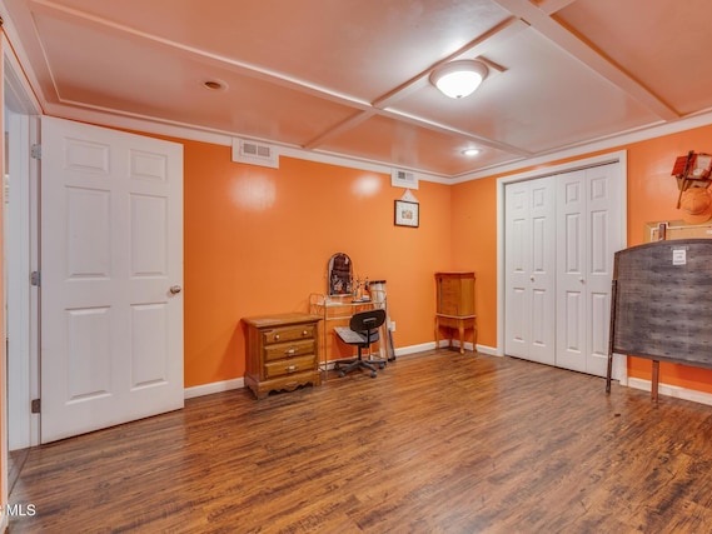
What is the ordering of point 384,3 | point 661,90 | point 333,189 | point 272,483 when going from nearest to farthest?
point 384,3, point 272,483, point 661,90, point 333,189

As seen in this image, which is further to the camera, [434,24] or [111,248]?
[111,248]

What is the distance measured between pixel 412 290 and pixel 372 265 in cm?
76

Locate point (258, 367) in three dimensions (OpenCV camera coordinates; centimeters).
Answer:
(-89, 92, 333)

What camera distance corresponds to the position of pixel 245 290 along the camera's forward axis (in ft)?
12.1

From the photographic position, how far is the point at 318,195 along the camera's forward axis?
4.13m

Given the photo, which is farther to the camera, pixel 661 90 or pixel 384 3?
pixel 661 90

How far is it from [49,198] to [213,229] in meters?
1.20

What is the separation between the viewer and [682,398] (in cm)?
311

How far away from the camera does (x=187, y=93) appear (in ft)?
8.84

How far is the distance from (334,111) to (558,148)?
257 cm

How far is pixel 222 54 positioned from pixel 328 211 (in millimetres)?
2166

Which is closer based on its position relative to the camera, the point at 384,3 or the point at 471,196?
the point at 384,3

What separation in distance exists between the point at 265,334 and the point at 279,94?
2.01 metres

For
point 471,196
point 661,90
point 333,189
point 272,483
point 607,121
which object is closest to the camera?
point 272,483

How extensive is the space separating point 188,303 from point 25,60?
1.98 meters

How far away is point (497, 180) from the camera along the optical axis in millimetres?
4665

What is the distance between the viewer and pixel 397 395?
3342 millimetres

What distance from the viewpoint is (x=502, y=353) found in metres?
4.67

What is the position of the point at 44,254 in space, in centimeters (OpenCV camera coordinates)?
(-211, -9, 253)

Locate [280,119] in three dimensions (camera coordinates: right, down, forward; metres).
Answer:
(-0.65, -1.28, 3.16)

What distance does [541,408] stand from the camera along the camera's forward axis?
3002mm

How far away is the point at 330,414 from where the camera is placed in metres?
2.95
